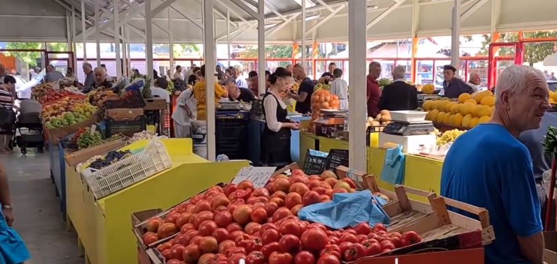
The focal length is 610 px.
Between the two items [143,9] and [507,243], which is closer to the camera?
[507,243]

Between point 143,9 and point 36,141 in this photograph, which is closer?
point 36,141

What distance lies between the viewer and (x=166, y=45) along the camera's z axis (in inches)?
1082

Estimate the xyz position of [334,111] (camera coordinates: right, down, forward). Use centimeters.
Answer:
(68, -25, 737)

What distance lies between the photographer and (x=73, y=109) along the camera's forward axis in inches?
336

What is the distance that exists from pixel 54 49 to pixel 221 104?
22.7m

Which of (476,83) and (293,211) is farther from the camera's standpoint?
(476,83)

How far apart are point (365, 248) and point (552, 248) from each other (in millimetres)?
1460

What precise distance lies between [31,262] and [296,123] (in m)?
3.22

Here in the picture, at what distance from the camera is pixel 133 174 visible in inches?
166

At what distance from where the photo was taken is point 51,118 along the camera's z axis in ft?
26.4

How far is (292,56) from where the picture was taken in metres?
25.9

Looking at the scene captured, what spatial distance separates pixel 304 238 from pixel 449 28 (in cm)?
1444

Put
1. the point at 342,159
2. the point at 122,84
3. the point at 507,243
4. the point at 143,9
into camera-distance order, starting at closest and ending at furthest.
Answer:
the point at 507,243 → the point at 342,159 → the point at 122,84 → the point at 143,9

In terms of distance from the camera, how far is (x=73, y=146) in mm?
6717

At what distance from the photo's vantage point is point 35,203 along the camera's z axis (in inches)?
306

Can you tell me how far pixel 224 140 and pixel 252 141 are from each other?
0.39 metres

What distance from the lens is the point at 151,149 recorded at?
4.39 meters

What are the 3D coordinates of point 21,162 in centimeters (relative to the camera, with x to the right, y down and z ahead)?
(-446, 53, 1089)

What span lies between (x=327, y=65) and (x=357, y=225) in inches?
823

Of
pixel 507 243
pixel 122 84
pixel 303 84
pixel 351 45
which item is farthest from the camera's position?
pixel 122 84

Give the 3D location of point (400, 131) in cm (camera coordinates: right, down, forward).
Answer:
(116, -1, 572)

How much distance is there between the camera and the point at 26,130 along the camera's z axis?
1471 centimetres
